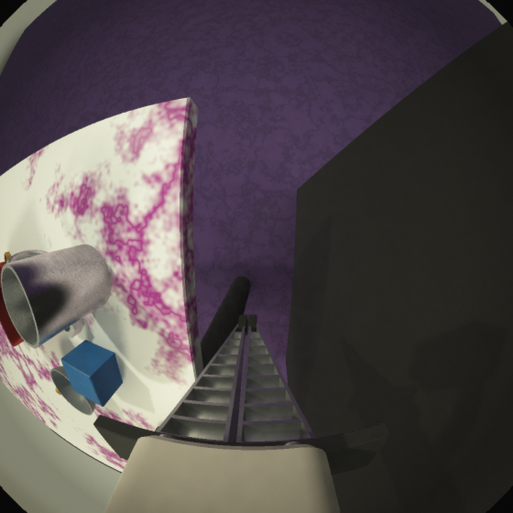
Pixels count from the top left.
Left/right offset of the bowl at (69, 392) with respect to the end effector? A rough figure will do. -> 32 centimeters left
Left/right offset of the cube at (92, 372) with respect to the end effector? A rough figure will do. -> 17 centimeters left
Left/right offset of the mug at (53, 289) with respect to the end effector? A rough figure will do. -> 15 centimeters left
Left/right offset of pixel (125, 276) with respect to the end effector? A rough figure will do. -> 12 centimeters left
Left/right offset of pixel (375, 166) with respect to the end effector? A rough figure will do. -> 14 centimeters right
